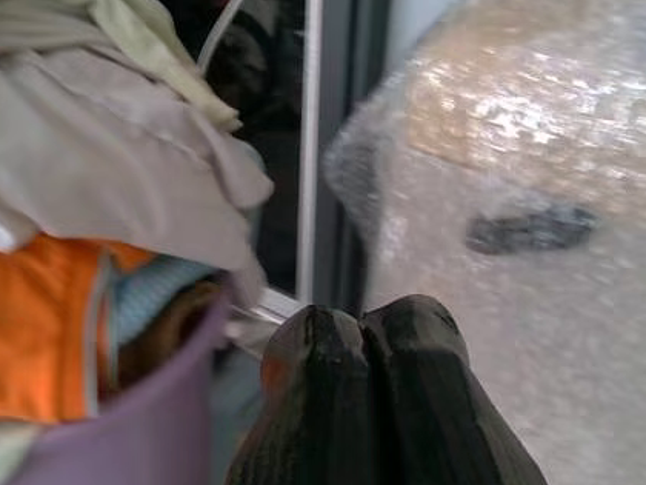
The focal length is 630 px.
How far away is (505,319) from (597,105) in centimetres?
10.7

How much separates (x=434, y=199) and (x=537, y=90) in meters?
0.072

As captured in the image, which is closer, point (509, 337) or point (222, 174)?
point (509, 337)

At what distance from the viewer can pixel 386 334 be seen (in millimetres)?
81

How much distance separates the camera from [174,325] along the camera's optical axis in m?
0.416

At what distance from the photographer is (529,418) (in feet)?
1.014

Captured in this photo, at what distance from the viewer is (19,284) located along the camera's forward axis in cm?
35.9

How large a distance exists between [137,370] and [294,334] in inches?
13.96

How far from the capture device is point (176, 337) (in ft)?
1.376

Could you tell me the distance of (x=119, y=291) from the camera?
384mm

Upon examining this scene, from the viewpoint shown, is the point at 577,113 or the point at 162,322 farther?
the point at 162,322

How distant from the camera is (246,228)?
17.54 inches

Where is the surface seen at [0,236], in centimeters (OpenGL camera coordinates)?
(-17.5, 0.3, -33.6)

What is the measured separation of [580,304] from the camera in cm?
28.1

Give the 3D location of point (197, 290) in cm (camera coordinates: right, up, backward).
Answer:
(-8.7, -3.3, -43.2)

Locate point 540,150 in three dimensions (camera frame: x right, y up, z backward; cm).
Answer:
(9.7, 4.1, -28.2)

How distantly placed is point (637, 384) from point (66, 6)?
0.386 m

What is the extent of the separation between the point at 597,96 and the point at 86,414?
32.4cm

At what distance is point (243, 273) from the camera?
17.80 inches

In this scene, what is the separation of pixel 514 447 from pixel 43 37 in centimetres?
37.6
